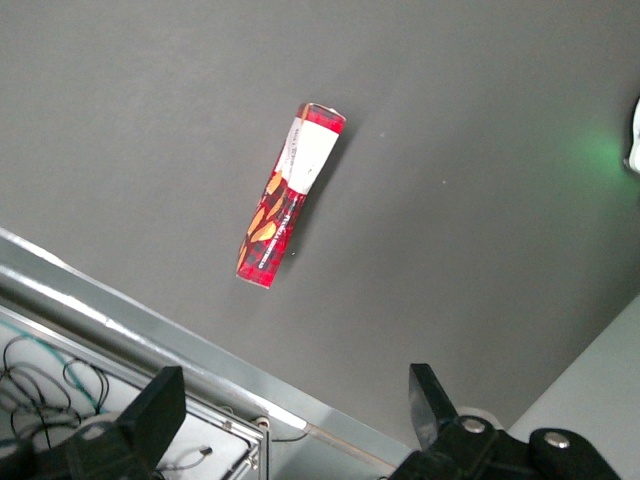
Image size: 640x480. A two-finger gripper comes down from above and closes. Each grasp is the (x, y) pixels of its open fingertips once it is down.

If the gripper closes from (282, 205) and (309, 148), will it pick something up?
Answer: No

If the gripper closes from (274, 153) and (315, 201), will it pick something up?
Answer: Yes

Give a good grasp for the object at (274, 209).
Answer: [[256, 199], [333, 185]]

